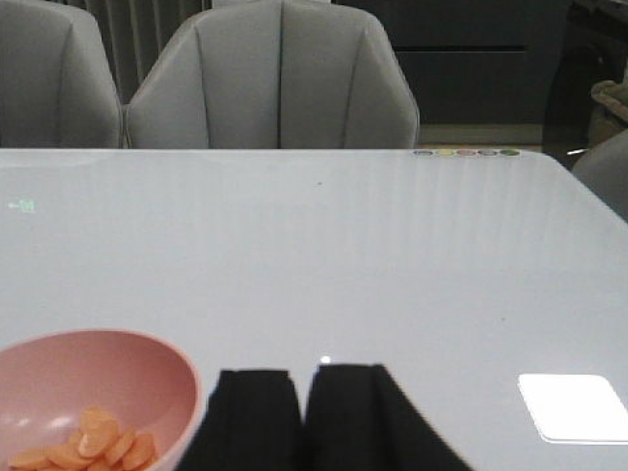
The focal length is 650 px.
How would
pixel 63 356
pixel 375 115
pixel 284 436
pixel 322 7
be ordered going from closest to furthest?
pixel 284 436, pixel 63 356, pixel 375 115, pixel 322 7

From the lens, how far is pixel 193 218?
2.168ft

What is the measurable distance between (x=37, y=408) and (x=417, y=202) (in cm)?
45.7

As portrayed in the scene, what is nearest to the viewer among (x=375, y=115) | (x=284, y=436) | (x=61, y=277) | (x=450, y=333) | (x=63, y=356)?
(x=284, y=436)

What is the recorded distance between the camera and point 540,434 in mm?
380

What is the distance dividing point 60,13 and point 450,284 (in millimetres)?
906

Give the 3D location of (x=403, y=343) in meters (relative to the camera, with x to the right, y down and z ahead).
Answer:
(0.063, 0.077, 0.462)

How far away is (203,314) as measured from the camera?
493 mm

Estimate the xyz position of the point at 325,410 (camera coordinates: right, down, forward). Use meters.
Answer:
(0.002, 0.028, 0.102)

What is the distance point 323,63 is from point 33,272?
698 mm

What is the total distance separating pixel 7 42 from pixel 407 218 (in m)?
0.84

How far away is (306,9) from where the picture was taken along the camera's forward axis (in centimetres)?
113.4

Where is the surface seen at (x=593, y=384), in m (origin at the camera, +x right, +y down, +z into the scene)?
(0.177, 0.095, 0.424)

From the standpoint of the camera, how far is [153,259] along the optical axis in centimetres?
57.7

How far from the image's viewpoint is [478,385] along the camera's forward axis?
420 mm

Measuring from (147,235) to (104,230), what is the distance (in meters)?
0.05

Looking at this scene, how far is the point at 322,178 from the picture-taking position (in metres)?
0.77

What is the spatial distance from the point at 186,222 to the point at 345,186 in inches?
7.69

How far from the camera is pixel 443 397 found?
408mm

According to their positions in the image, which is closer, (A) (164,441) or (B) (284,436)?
(B) (284,436)

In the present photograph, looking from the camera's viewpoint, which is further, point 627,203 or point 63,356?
point 627,203

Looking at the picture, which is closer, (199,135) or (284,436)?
(284,436)

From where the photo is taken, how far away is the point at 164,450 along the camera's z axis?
0.34 meters
